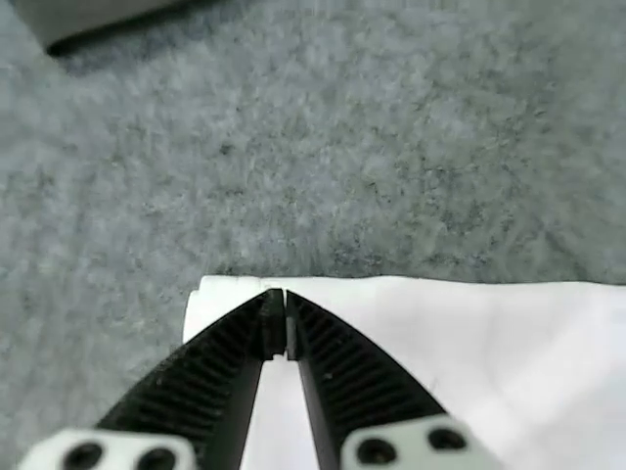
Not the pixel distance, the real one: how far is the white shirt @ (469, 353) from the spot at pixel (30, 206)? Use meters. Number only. 0.149
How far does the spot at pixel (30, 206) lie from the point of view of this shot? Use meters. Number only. 0.140
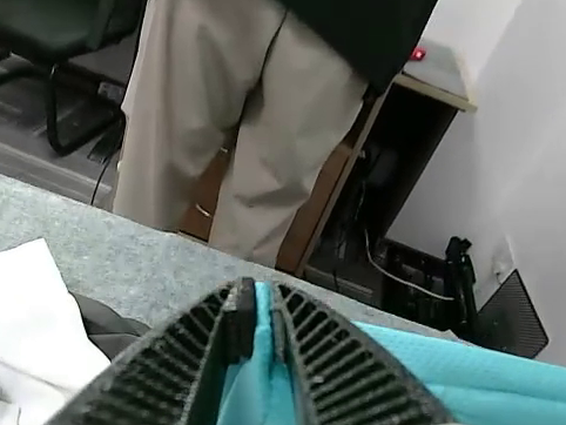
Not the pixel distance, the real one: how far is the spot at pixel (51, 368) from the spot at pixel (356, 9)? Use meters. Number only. 0.554
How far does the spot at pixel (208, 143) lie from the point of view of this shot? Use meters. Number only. 0.886
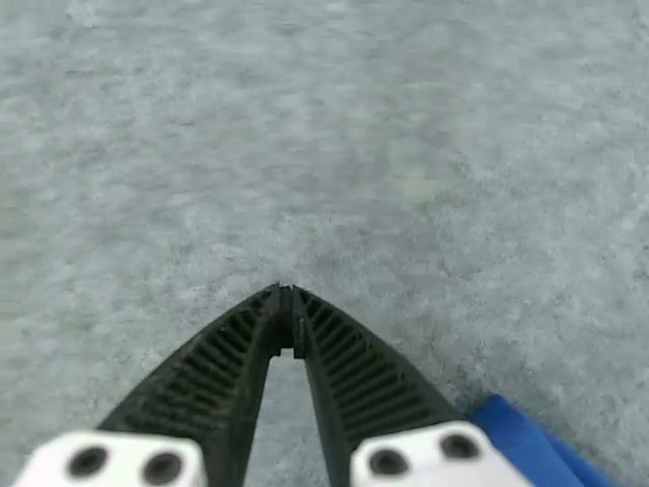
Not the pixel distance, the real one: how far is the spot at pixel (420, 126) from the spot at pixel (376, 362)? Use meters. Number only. 0.132
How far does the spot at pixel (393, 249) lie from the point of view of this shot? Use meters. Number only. 0.193
